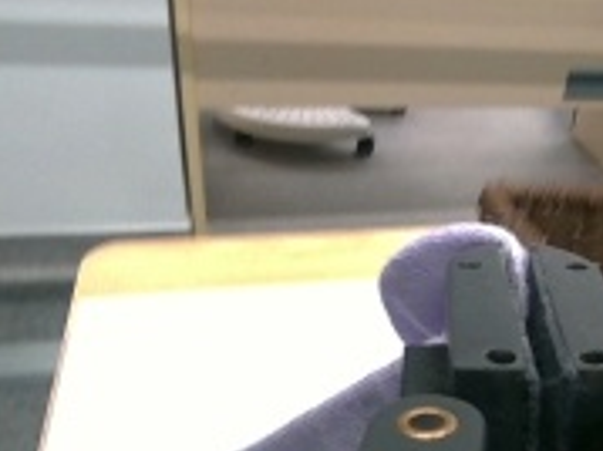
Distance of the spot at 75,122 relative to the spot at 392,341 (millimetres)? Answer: Estimated: 1178 mm.
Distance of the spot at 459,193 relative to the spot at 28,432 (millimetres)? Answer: Estimated: 1156 mm.
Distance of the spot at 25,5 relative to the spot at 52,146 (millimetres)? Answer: Estimated: 256 mm.
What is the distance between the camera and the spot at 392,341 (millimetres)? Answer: About 405 mm from the camera.
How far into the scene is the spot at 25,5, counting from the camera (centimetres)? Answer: Depth: 135 cm.
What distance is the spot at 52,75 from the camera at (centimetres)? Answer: Depth: 142 cm.
